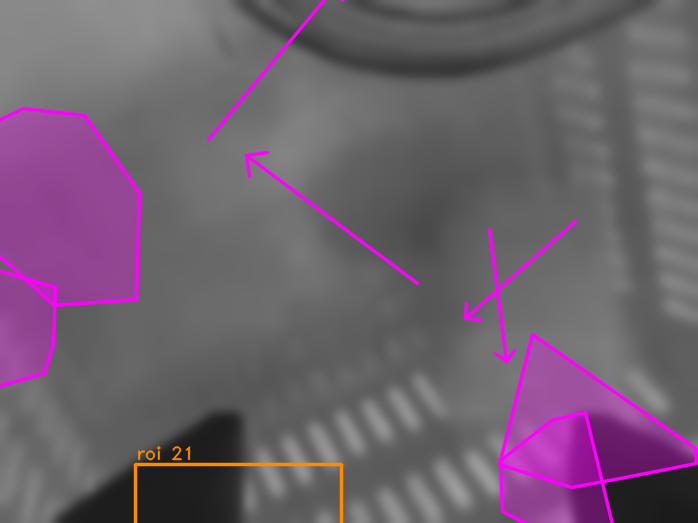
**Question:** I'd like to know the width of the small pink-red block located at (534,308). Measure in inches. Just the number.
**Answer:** 1.7

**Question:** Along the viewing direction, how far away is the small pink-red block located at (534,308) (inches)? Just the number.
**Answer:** 7.6

